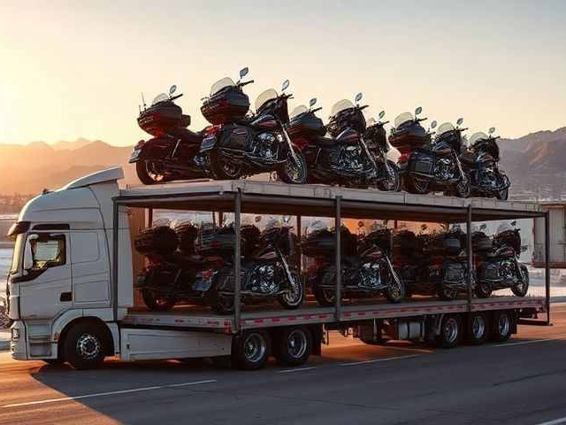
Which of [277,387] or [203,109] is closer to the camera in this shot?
[277,387]

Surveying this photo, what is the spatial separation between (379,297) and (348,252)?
7.38 ft

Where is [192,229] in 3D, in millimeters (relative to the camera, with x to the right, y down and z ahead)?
(-1677, 319, 18586)

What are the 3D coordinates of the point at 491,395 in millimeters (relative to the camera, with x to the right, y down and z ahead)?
(2880, 2526, 13878)

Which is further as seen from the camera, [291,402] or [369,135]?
[369,135]

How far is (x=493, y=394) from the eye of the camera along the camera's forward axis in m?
14.0

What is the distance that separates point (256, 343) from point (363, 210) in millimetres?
4698

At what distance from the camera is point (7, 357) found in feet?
65.2

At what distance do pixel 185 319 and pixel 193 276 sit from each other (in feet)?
4.61

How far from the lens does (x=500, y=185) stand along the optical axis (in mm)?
24383

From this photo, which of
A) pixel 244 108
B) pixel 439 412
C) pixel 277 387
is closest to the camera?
pixel 439 412

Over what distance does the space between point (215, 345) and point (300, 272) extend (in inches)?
119

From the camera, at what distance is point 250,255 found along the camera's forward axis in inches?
688

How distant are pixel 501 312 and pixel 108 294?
9.79 m

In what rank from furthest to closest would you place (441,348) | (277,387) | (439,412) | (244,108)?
(441,348) → (244,108) → (277,387) → (439,412)

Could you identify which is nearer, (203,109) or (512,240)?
(203,109)

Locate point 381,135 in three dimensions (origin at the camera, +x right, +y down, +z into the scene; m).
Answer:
(2.14, -1.66, 21.79)

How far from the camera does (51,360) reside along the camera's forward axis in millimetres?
16971

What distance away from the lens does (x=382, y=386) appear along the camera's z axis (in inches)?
582

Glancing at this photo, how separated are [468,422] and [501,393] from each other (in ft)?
8.44

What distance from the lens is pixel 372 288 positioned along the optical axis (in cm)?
1996

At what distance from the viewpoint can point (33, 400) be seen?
1329 centimetres

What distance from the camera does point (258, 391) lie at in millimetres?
14166
